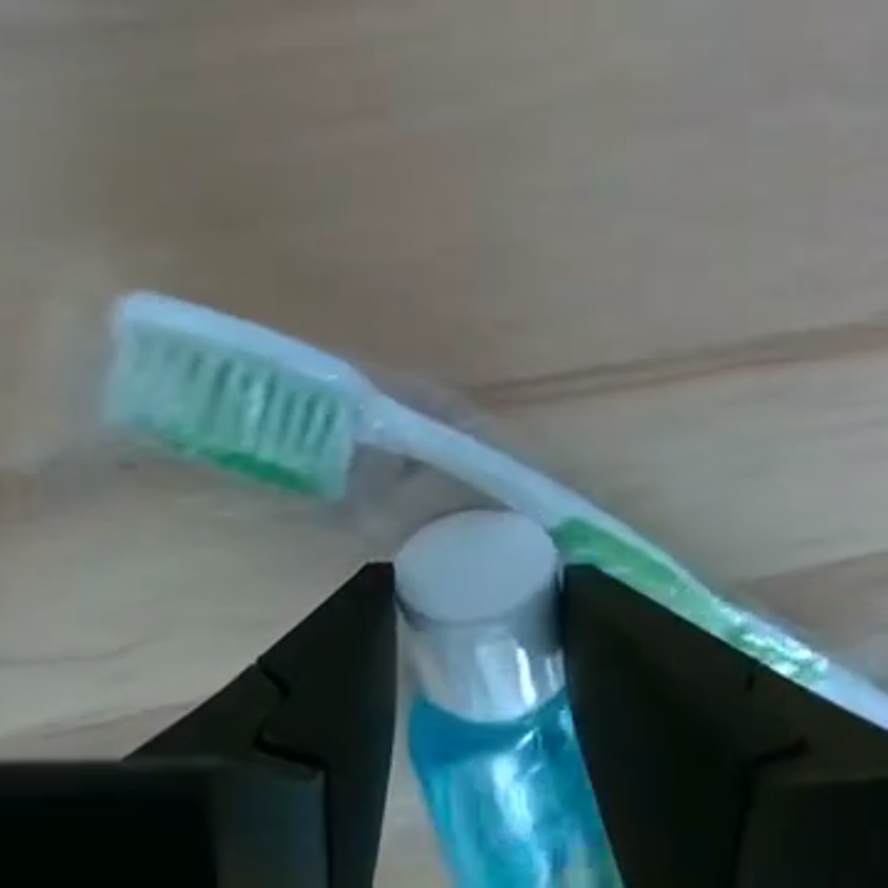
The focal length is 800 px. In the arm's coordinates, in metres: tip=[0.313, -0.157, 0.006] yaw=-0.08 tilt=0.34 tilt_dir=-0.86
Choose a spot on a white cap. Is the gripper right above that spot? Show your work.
White cap: at (477, 571)
Where the gripper would land: (475, 590)
Gap right in the picture ≈ -0.002 m
Gap up in the picture ≈ 0.007 m
Picture right, in the arm's axes = (cos(yaw), sin(yaw)) = (cos(-0.08), sin(-0.08)) = (0.997, -0.080)
Picture up, in the arm's axes = (-sin(yaw), cos(yaw)) = (0.080, 0.997)
Move = gap right · picture right + gap up · picture up = -0.002 · (0.997, -0.080) + 0.007 · (0.080, 0.997) = (-0.001, 0.007) m
Target = tip + move = (0.313, -0.157) + (-0.001, 0.007) = (0.312, -0.150) m
Distance to move = √((-0.001)² + 0.007²) = 0.007 m
Lined up (within 0.02 m)? 0.007 < 0.02, so yes
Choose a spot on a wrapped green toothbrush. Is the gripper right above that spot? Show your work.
Wrapped green toothbrush: at (349, 427)
Where the gripper would land: (475, 590)
Gap right in the picture ≈ -0.015 m
Gap up in the picture ≈ 0.024 m
Picture right, in the arm's axes = (cos(yaw), sin(yaw)) = (cos(-0.08), sin(-0.08)) = (0.997, -0.080)
Picture up, in the arm's axes = (-sin(yaw), cos(yaw)) = (0.080, 0.997)
Move = gap right · picture right + gap up · picture up = -0.015 · (0.997, -0.080) + 0.024 · (0.080, 0.997) = (-0.013, 0.025) m
Target = tip + move = (0.313, -0.157) + (-0.013, 0.025) = (0.300, -0.132) m
Distance to move = √((-0.013)² + 0.025²) = 0.028 m
Lined up (within 0.02 m)? 0.028 ≥ 0.02, so no
